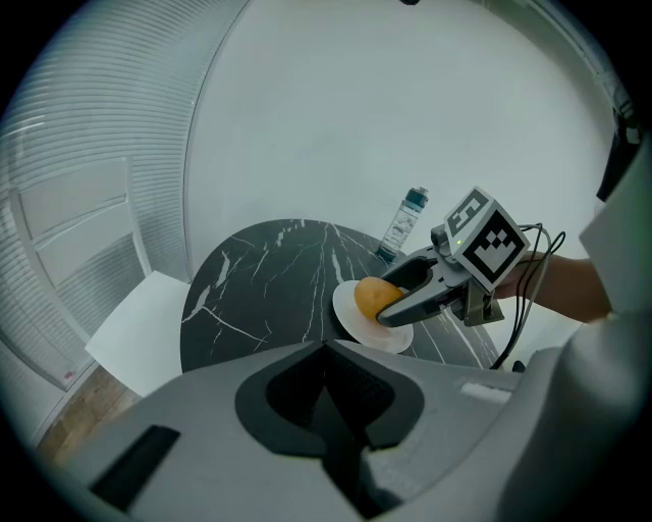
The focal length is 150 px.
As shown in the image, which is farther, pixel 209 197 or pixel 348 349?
pixel 209 197

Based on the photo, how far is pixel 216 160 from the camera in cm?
59.9

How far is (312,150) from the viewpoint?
622 millimetres

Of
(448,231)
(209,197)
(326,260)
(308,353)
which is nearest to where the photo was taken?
(308,353)

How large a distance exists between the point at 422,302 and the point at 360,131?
756mm

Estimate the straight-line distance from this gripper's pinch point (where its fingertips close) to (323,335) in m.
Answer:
0.091

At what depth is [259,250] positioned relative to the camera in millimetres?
300

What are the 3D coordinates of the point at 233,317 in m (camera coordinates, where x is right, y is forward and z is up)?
(-0.112, 0.165, -0.069)

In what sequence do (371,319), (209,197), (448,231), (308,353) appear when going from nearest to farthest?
(308,353), (448,231), (371,319), (209,197)

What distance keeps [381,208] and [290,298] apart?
654 mm

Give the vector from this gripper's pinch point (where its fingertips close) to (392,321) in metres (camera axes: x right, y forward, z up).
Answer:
(0.075, 0.065, -0.022)

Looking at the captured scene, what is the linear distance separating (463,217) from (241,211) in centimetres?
89.5

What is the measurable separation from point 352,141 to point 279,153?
1.133ft

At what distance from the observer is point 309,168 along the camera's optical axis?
2.174ft

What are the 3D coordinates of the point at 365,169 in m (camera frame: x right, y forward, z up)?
(0.181, 0.639, 0.421)

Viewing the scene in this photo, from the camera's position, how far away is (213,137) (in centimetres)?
53.2

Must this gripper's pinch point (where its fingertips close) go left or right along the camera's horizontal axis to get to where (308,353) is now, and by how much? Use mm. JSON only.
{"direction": "left", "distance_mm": 19}

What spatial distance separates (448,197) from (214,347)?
95.4cm

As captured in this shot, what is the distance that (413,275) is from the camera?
0.230 meters

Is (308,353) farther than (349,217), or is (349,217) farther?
(349,217)

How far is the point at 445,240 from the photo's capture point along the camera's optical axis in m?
0.163

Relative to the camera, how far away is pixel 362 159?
0.620 metres

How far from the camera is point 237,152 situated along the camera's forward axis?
23.59 inches

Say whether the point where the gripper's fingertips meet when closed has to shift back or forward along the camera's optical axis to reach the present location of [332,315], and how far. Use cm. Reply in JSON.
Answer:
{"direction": "forward", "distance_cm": 11.5}

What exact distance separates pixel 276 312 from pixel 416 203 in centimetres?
49.1

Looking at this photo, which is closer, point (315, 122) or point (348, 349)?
point (348, 349)

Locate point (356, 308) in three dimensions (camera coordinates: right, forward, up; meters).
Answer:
(0.048, 0.238, -0.076)
